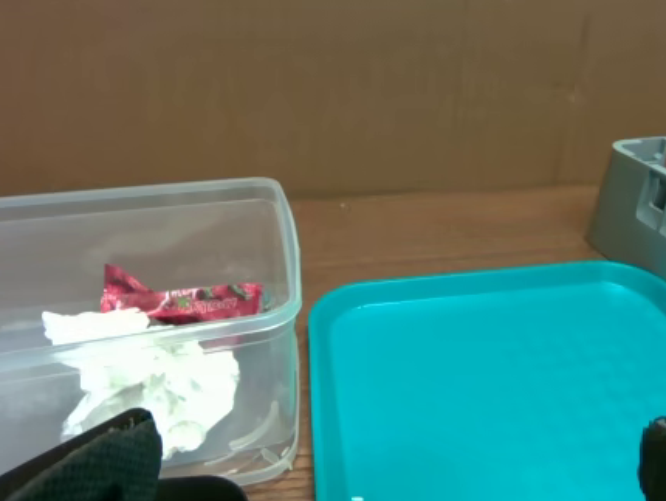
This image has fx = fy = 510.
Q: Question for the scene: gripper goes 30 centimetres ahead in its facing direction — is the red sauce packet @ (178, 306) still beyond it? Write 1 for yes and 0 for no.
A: 0
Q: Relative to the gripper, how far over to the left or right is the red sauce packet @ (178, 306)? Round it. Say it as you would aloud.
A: left by fifteen centimetres
